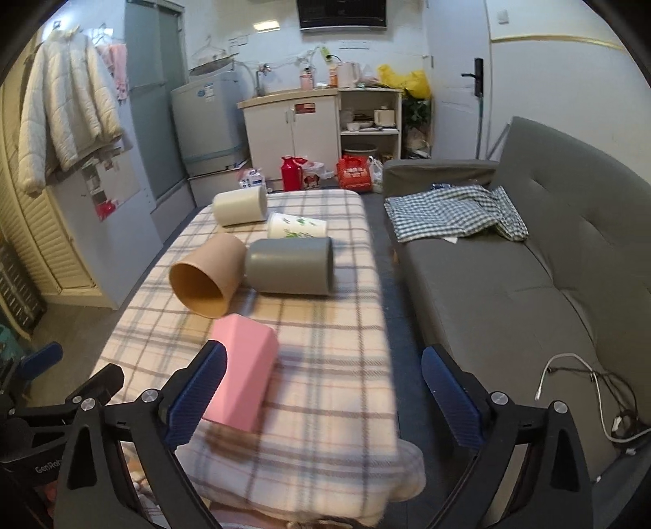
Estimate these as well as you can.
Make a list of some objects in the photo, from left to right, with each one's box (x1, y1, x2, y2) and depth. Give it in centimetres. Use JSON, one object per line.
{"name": "checkered cloth", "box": [95, 190, 425, 525], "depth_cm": 17.9}
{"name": "brown cup", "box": [169, 233, 247, 319], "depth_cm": 33.4}
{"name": "pink vase", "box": [203, 314, 279, 432], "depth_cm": 20.3}
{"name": "gray cylindrical container", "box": [246, 237, 334, 295], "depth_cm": 28.1}
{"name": "white cup with leaves", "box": [267, 213, 328, 238], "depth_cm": 34.5}
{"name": "red bottle", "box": [281, 156, 302, 192], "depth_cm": 157.2}
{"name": "yellow plastic bag", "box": [378, 64, 432, 99], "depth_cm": 144.2}
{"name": "checkered cloth", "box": [385, 185, 529, 243], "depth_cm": 77.8}

